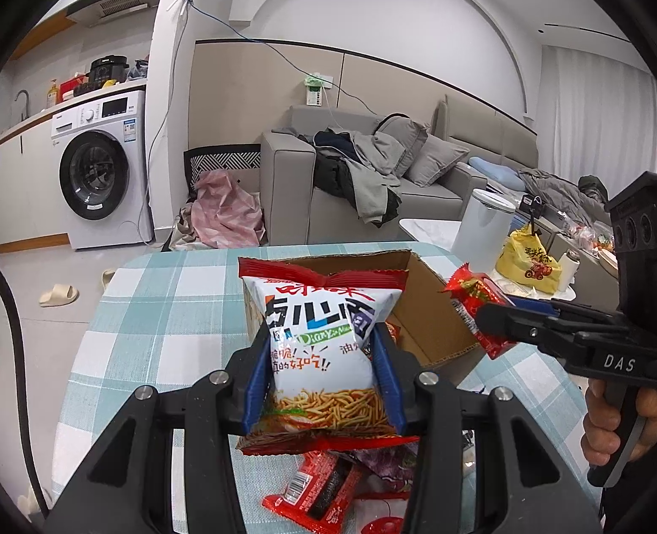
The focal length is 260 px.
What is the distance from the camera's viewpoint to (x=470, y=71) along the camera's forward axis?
1612 millimetres

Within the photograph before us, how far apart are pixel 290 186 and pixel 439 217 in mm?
895

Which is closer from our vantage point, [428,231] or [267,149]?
[428,231]

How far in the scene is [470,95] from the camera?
5.670 ft

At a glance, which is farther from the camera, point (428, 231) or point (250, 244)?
point (250, 244)

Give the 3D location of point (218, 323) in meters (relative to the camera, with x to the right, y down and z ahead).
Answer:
(-0.139, 0.073, 0.305)

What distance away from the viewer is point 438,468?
43 mm

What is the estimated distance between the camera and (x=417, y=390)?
79mm

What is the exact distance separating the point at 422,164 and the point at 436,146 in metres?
0.17

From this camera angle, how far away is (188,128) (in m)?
1.36

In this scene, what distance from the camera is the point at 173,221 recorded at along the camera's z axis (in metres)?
1.21

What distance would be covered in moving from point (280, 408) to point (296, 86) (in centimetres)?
183.3

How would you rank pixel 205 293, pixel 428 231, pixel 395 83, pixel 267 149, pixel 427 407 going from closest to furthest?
pixel 427 407 → pixel 205 293 → pixel 428 231 → pixel 267 149 → pixel 395 83

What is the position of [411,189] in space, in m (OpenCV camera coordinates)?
(0.462, -0.425, 1.352)

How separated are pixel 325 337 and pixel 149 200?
1.41 meters

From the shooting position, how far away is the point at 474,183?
1385 mm

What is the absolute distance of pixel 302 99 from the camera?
1485 mm

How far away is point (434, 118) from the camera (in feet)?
5.87

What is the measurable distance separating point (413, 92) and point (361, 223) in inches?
51.29

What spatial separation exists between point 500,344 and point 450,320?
12.0 cm

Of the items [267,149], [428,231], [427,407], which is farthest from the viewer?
[267,149]

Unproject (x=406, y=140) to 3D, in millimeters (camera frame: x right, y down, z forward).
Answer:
(456, -731, 1340)
